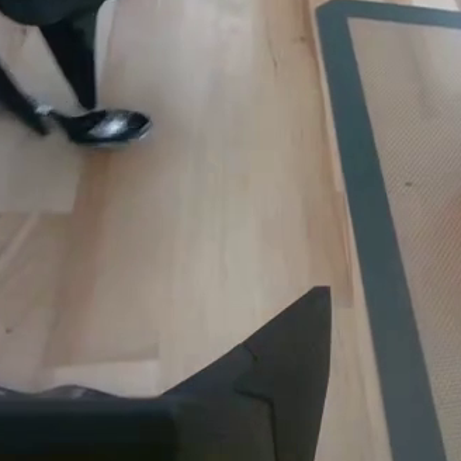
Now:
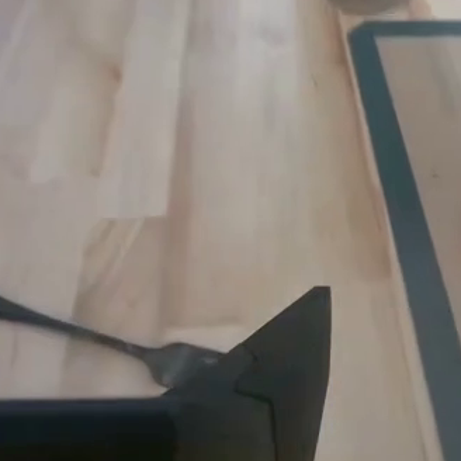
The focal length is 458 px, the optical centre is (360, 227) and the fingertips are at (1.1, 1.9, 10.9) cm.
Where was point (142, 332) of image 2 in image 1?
[19, 373]
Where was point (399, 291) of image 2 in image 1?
[361, 319]
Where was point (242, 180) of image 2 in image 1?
[176, 173]
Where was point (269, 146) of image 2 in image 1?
[213, 134]
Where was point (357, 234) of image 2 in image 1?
[314, 248]
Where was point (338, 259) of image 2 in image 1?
[288, 280]
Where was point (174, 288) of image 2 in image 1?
[73, 310]
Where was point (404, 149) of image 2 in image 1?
[374, 150]
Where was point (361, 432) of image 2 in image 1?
out of view
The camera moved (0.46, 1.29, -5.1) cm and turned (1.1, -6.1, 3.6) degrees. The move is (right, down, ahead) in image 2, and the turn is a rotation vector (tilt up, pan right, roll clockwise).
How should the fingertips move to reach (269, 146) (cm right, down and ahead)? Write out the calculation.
Same point in image 1: (213, 134)
Lens distortion: small
Without the rotation = (213, 134) rotated by (-1.1, 6.1, -3.6) degrees = (261, 153)
Parallax in x = 261 - 269 = -8 px, too small to triangulate
Estimated depth ~ 33.6 cm
Right of the camera = (x - centre x) * depth / focal length = (269 - 360) * 33.6 / 458 = -6.7 cm
Down from the camera = (y - centre y) * depth / focal length = (146 - 227) * 33.6 / 458 = -5.9 cm
From the fingertips = (right, down, depth) - fingertips = (-6.7, -5.9, 33.6) - (1.1, 1.9, 10.9) = (-7.8, -7.8, 22.7) cm
Between the fingers? no
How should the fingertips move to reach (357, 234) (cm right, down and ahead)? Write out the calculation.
Same point in image 1: (314, 248)
Lens distortion: small
Without the rotation = (314, 248) rotated by (-1.1, 6.1, -3.6) degrees = (365, 258)
Parallax in y = 258 - 234 = 24 px
Pixels from centre = 258 - 227 = 31 px
Depth = (focal length * move down - pixels from centre * move ahead) / parallax = (458 * 1.29 - 31 * (-5.1)) / 24 = (590.82 - (-158.1)) / 24 = 748.92 / 24 = 31.2 cm
Right of the camera = (x - centre x) * depth / focal length = (357 - 360) * 31.2 / 458 = -0.2 cm
Down from the camera = (y - centre y) * depth / focal length = (234 - 227) * 31.2 / 458 = 0.5 cm
From the fingertips = (right, down, depth) - fingertips = (-0.2, 0.5, 31.2) - (1.1, 1.9, 10.9) = (-1.3, -1.4, 20.3) cm
Between the fingers? no
